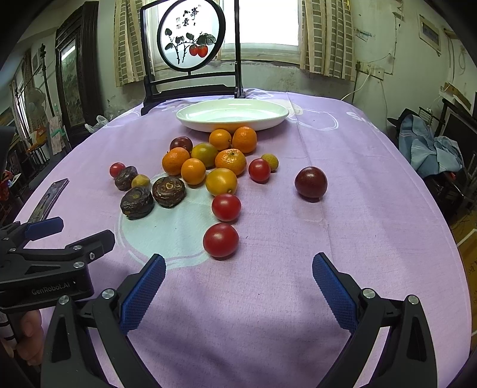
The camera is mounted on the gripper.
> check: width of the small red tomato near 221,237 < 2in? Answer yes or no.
yes
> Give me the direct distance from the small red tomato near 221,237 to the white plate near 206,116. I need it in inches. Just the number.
14.7
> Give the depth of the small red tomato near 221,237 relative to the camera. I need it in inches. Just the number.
6.2
